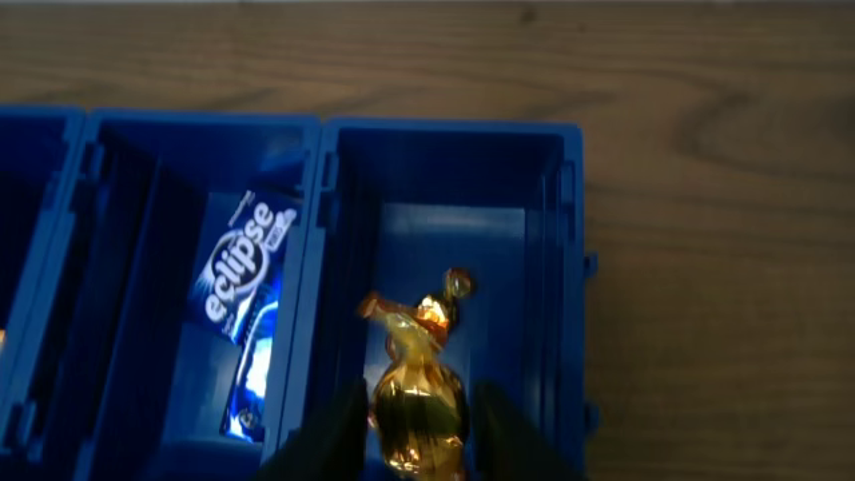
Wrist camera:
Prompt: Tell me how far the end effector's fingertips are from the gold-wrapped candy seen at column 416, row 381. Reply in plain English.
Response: About 0.5 inches from the gold-wrapped candy seen at column 416, row 381.

